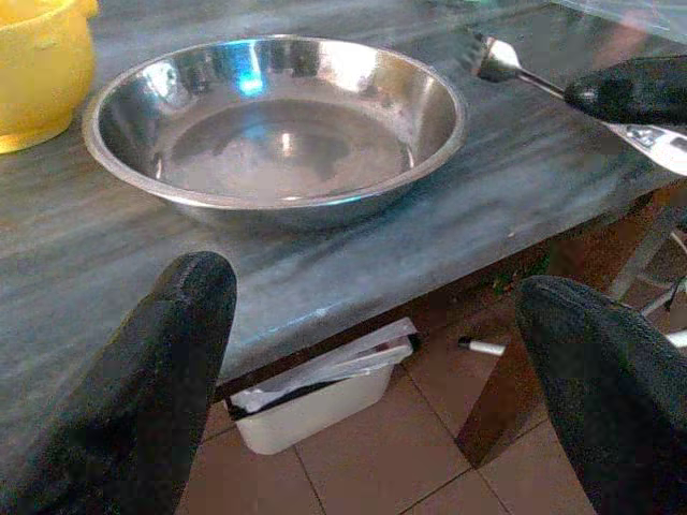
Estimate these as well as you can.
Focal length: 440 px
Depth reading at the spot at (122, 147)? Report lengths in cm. About 18.1 centimeters.
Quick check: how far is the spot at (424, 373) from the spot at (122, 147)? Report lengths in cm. Straight line: 81.8 centimeters.
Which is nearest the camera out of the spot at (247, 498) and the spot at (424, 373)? Looks like the spot at (247, 498).
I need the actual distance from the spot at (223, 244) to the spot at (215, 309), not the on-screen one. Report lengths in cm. About 8.9 centimeters.
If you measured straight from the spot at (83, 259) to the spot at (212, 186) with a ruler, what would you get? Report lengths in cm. It's about 6.2 centimeters.
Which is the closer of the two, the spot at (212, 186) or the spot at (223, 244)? The nearer one is the spot at (223, 244).
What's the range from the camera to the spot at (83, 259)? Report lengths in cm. 16.2 centimeters, roughly.
